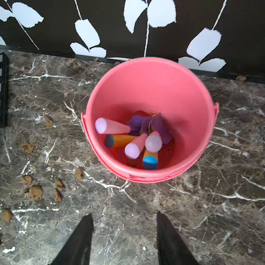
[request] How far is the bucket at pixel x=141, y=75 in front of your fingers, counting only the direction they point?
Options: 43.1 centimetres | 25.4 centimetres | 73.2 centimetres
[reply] 25.4 centimetres
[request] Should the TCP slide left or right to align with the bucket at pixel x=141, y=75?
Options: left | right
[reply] right
